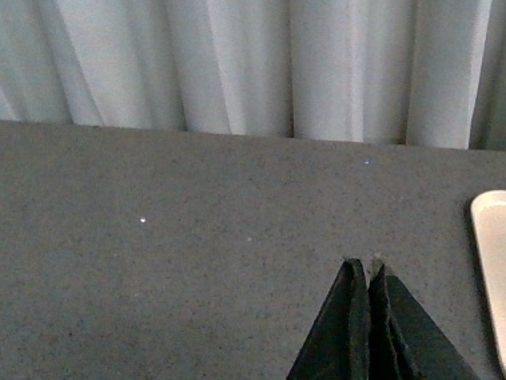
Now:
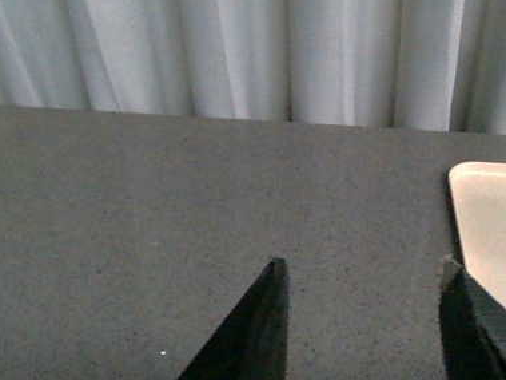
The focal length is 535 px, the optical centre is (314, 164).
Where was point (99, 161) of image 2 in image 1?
[78, 187]
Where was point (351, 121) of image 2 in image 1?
[359, 136]
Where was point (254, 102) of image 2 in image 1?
[251, 115]
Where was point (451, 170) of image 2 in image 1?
[475, 201]
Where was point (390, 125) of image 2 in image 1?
[402, 141]
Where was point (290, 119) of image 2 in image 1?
[291, 135]
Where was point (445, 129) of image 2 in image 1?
[464, 146]
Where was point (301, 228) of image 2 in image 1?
[303, 275]
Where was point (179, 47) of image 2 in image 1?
[167, 56]
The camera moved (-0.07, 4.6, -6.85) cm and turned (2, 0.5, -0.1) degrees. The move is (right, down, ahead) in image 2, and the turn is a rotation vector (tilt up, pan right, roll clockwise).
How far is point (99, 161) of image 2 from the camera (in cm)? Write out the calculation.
Same point in image 1: (78, 187)
Lens distortion: small
With the camera's turn undone = (78, 187) rotated by (-2, -0.5, 0.1) degrees = (72, 205)
Disparity in y = 205 - 161 = 44 px
Pixels from centre = 205 - 164 = 41 px
Depth = (focal length * move down - pixels from centre * move ahead) / disparity = (535 * 4.6 - 41 * (-6.85)) / 44 = (2461 - (-280.85)) / 44 = 2741.85 / 44 = 62.3 cm
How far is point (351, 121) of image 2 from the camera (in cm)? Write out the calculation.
Same point in image 1: (359, 136)
Lens distortion: small
With the camera's turn undone = (359, 136) rotated by (-2, -0.5, 0.1) degrees = (354, 155)
Disparity in y = 155 - 121 = 34 px
Pixels from centre = 155 - 164 = -9 px
Depth = (focal length * move down - pixels from centre * move ahead) / disparity = (535 * 4.6 - (-9) * (-6.85)) / 34 = (2461 - 61.65) / 34 = 2399.35 / 34 = 70.6 cm
